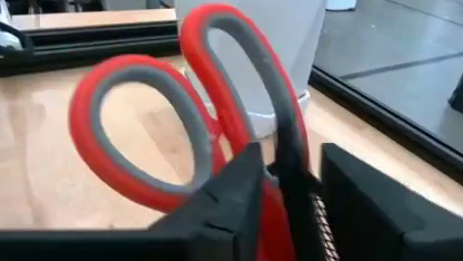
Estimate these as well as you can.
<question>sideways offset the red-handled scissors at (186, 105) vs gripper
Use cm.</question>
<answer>3.1 centimeters left</answer>
